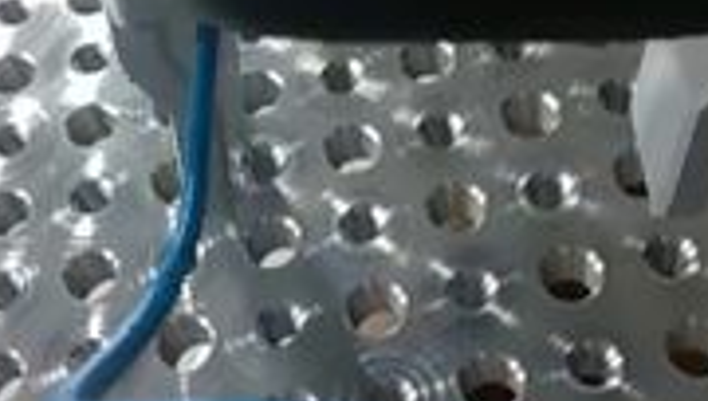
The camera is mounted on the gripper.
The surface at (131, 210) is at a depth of 18.8 cm.
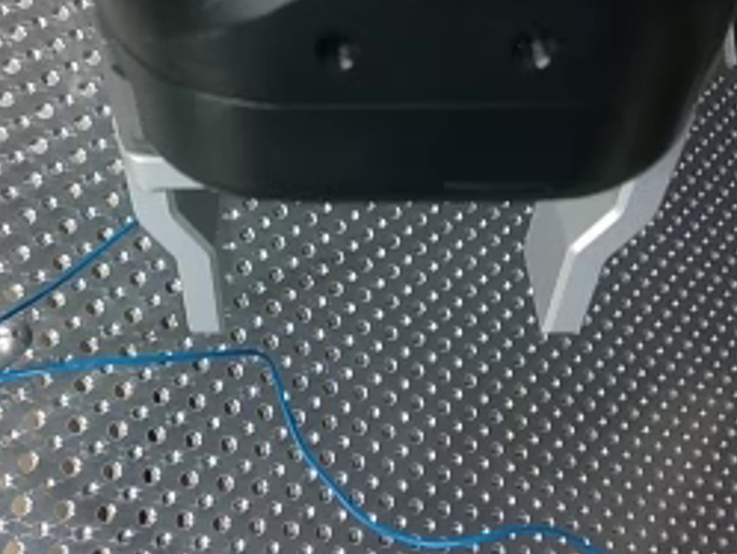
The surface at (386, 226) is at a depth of 56.3 cm.
